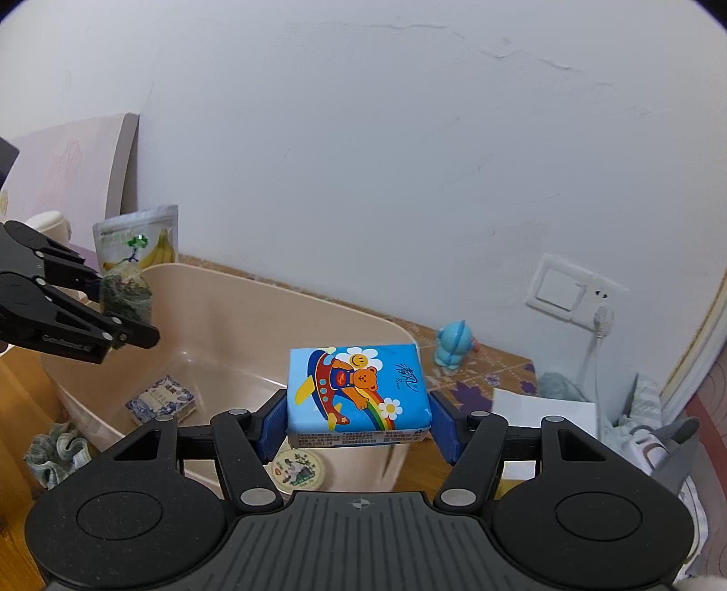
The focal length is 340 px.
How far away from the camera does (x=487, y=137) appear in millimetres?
399

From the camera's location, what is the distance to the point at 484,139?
1.320 ft

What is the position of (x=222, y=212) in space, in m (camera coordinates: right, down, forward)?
(-0.250, -0.193, 0.555)

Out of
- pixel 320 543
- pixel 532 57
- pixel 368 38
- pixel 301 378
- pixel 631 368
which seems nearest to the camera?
pixel 320 543

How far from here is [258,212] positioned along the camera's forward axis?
0.539 meters

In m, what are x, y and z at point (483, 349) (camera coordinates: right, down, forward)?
(0.199, 0.049, 0.529)

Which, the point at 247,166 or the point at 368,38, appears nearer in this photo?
the point at 368,38

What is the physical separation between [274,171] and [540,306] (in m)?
0.481

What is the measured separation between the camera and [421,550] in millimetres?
44

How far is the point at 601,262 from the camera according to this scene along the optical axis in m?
0.432

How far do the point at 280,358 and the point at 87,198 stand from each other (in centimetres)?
60.2

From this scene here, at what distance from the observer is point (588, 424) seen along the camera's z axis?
0.878 ft

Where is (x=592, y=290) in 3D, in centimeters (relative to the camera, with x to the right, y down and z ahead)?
(37.0, -4.6, 45.1)

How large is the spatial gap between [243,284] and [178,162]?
398 millimetres

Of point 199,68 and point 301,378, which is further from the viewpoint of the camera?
point 199,68

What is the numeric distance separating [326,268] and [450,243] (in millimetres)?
206

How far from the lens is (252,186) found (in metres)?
0.519

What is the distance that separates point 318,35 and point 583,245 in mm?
514

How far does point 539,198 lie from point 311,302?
35.6 centimetres

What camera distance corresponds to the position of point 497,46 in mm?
326

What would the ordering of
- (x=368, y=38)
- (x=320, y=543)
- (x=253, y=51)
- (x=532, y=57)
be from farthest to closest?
(x=253, y=51), (x=368, y=38), (x=532, y=57), (x=320, y=543)

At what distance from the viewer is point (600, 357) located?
502mm

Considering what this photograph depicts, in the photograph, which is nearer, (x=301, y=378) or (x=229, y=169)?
(x=301, y=378)
